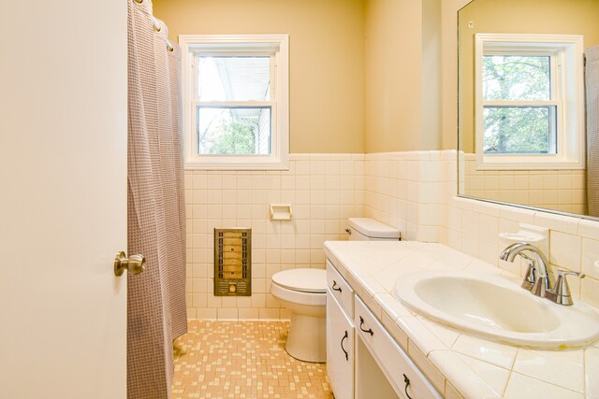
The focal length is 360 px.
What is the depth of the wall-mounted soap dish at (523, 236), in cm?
112.4
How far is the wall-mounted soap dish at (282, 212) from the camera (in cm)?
274.8
